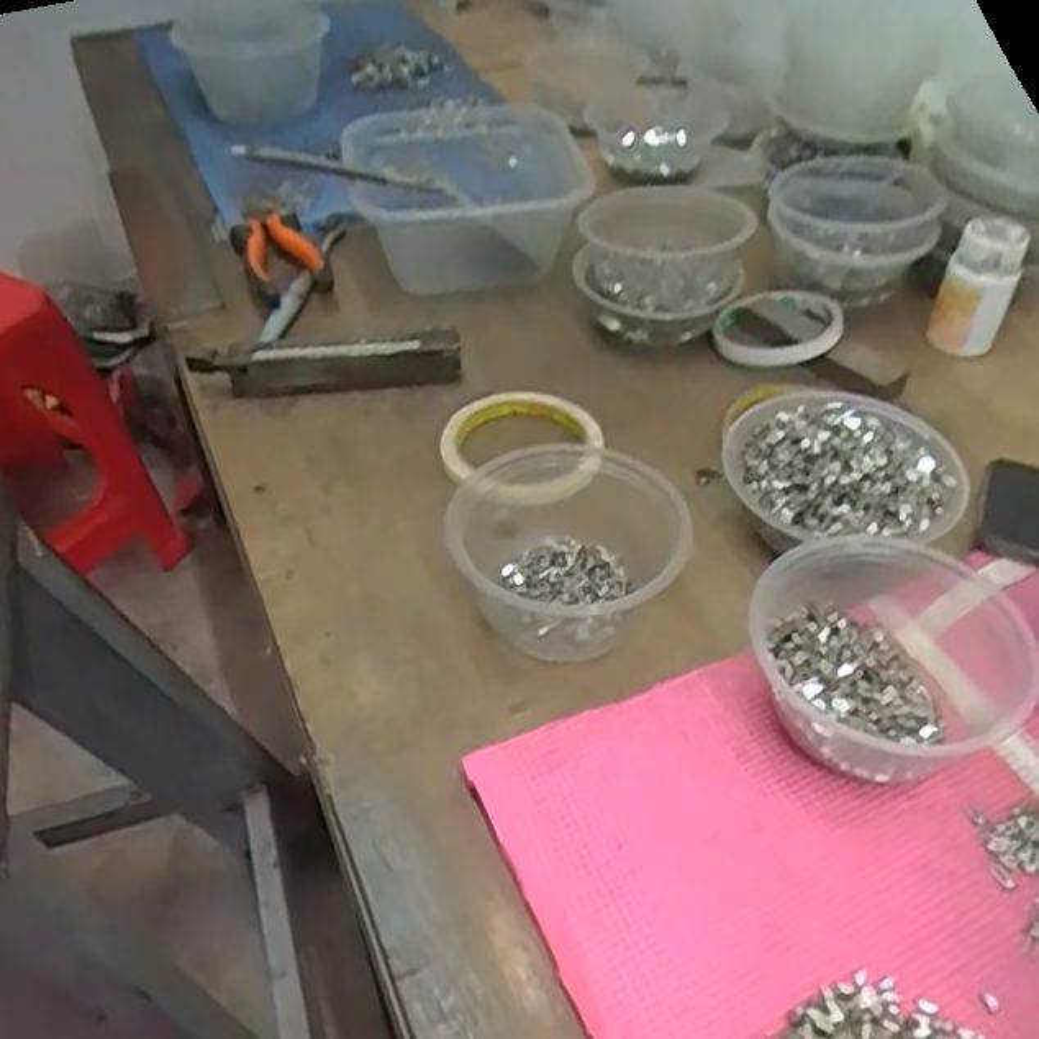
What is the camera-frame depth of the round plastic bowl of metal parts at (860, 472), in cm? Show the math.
Edge pixels: (724, 475), (962, 460)
True span across the line of sight ≈ 12.9 cm
Span in pixels = √((962 − 724)² + (475 − 460)²) = 238 px
Focal length ≈ 970 px
Depth = focal length × true span / span in pixels = 970 × 12.9 / 238 = 52.6 cm
